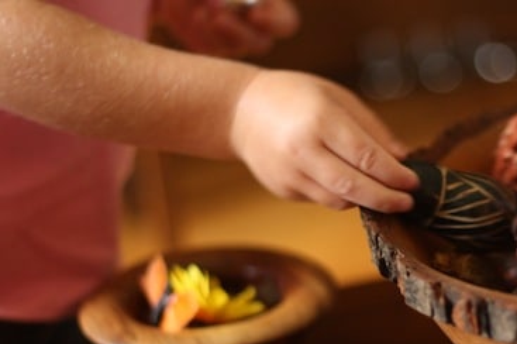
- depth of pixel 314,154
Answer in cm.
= 98.7
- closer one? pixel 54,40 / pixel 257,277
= pixel 54,40
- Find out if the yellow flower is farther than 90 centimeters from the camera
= Yes
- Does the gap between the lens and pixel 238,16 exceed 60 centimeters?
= Yes
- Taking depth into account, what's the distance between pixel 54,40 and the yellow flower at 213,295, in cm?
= 19.6
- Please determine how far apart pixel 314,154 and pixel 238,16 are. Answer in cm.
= 28.3
